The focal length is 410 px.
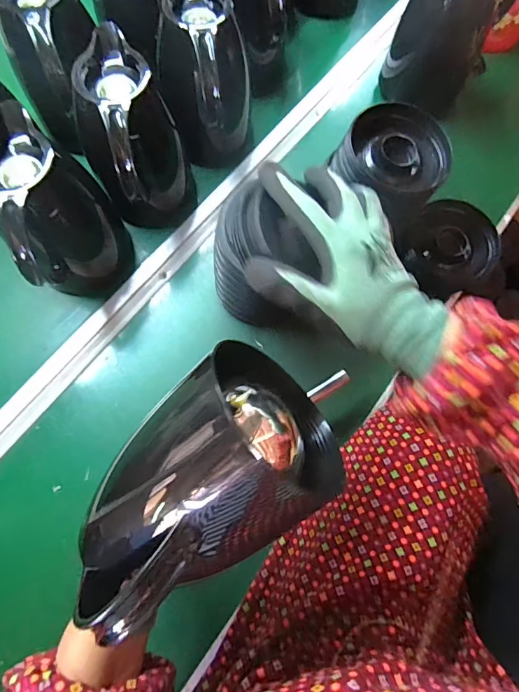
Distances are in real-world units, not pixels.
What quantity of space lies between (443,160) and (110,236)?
1.386 ft

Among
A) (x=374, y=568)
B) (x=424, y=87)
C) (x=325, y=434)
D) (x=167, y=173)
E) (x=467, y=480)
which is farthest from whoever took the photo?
(x=424, y=87)

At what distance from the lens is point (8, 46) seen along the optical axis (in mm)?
488

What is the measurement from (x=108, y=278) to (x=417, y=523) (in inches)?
19.07

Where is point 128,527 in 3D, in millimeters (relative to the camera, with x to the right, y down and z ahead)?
(-99, 137, 323)

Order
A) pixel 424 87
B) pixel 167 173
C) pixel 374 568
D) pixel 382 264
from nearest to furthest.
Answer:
1. pixel 382 264
2. pixel 374 568
3. pixel 167 173
4. pixel 424 87

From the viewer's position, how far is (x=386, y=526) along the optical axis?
1.332 feet

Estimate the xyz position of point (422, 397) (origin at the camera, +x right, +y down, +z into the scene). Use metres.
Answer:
(0.112, 0.034, 0.284)

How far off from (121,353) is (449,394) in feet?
1.360

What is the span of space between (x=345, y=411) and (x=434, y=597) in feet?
0.827

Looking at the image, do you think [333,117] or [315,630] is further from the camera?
[333,117]

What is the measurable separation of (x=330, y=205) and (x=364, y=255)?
0.062 meters

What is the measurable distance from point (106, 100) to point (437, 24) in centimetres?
46.4

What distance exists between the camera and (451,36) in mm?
557

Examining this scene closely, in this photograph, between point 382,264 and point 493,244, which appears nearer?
point 382,264

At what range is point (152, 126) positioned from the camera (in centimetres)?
47.9

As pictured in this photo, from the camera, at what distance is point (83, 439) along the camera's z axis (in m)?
0.527

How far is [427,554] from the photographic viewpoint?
15.18 inches

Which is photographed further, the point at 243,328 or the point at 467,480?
the point at 243,328

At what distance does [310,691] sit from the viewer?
10.55 inches

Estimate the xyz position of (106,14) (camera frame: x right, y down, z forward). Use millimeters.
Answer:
(-207, -451, 544)

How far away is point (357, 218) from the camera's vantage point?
12.56 inches

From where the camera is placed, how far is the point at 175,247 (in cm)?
58.6
